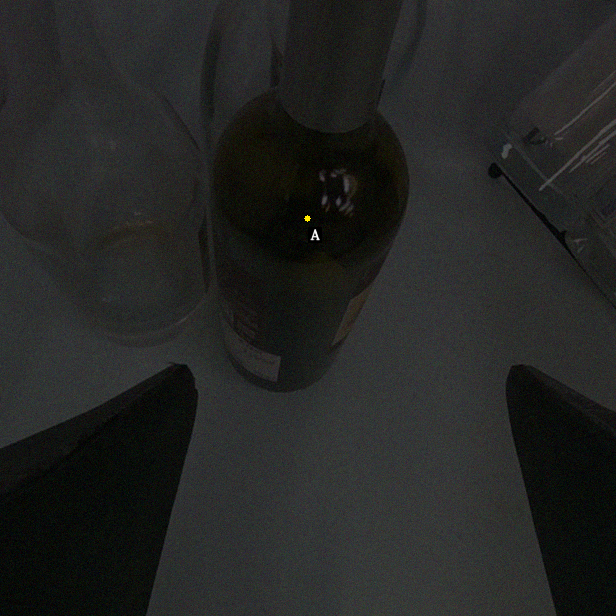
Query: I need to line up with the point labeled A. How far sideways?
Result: Left: 0.013 m
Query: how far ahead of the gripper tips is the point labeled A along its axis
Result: Approximately 0.057 m
